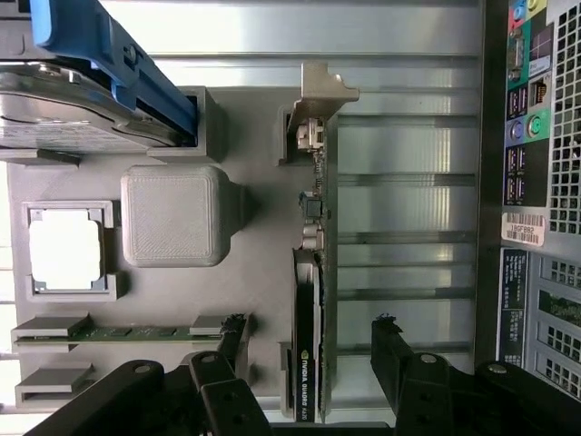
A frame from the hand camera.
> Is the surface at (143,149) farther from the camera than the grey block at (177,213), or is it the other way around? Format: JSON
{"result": "surface at (143,149)"}
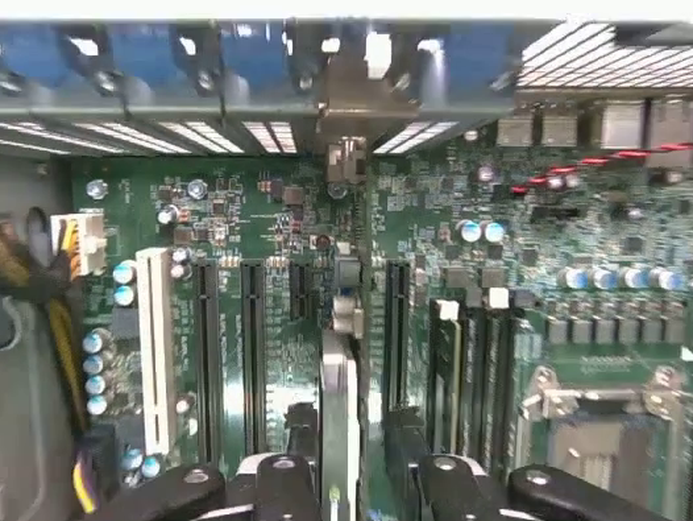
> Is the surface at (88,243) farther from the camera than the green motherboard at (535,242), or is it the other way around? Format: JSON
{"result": "green motherboard at (535,242)"}
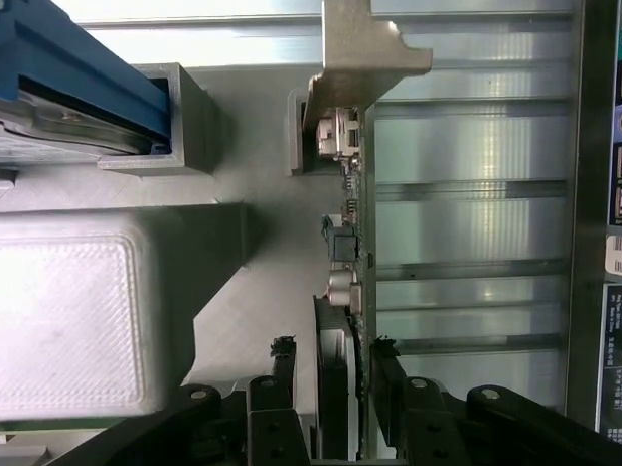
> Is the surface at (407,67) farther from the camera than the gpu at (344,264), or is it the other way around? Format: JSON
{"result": "gpu at (344,264)"}
